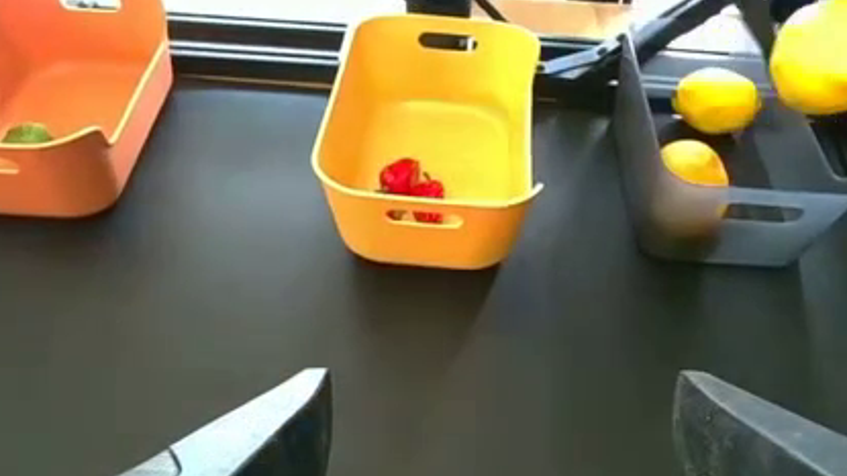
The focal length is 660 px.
### Where do I need to move, side to side and up and down, to be pointing at the yellow lemon near [835, 45], in m?
0.179 to the right / 0.056 up

### Is the yellow lemon near [835, 45] beyond where the jaws end up after a 0.1 m advance along their pointing direction?
Yep.

